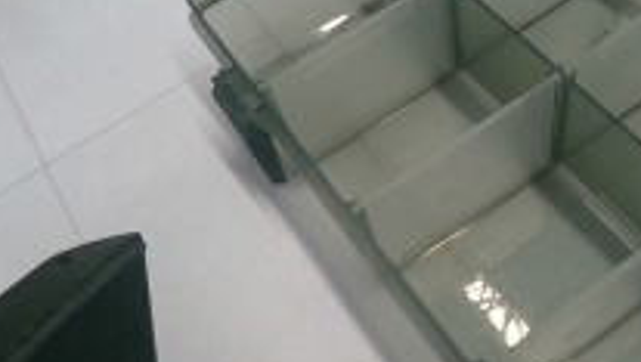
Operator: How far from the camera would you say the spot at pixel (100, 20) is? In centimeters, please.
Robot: I'd say 28.2 cm.
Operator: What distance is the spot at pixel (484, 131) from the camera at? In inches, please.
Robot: I'd estimate 6.4 in.
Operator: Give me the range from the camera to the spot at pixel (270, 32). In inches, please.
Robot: The spot at pixel (270, 32) sits about 9.2 in away.
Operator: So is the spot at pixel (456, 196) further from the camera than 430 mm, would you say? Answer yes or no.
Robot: No
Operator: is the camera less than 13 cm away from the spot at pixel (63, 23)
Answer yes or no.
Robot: No
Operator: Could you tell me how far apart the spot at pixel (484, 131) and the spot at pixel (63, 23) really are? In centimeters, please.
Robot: They're about 19.4 cm apart.
